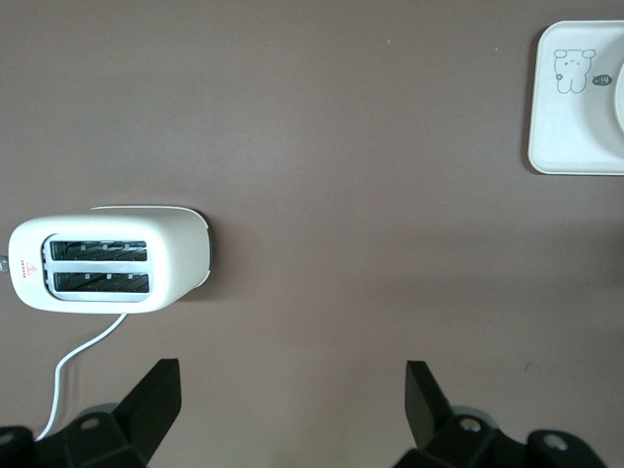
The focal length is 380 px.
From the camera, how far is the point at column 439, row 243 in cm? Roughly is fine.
62 centimetres
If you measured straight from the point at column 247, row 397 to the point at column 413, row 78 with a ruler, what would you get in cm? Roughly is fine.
60 centimetres
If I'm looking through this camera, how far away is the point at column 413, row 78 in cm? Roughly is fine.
59 centimetres
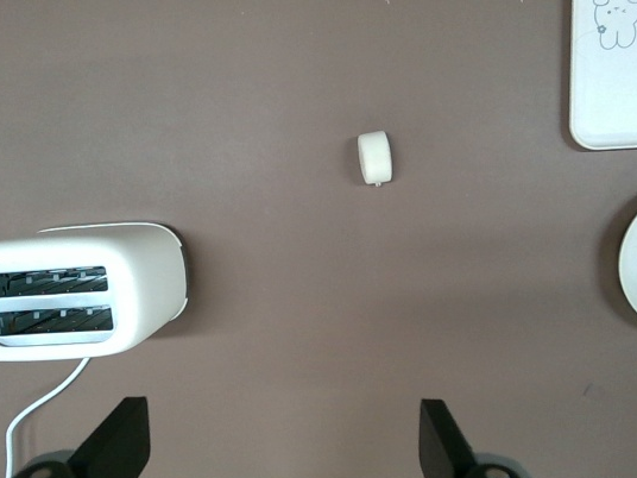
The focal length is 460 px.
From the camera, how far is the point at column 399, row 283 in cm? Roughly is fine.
61 centimetres
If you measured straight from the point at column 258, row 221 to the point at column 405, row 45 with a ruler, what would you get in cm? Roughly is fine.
29 centimetres
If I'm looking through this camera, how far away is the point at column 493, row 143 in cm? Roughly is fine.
59 centimetres
